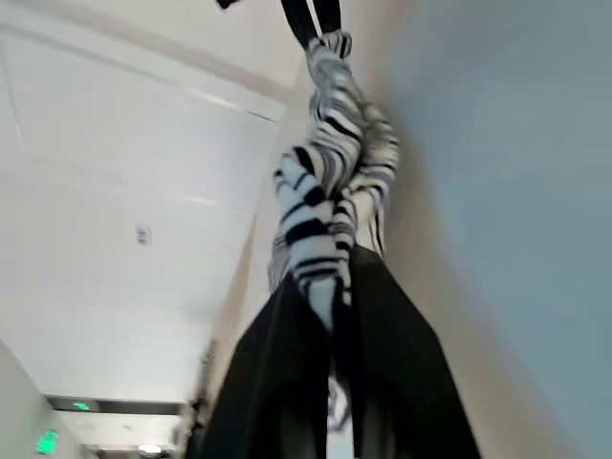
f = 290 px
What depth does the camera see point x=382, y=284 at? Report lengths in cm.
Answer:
6.6 cm
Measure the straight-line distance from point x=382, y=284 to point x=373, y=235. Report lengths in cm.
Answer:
4.3 cm
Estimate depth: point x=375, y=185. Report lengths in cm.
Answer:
10.8 cm
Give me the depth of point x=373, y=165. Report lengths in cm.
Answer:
11.4 cm
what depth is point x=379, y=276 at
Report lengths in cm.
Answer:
6.8 cm
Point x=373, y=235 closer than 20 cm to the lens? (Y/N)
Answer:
Y
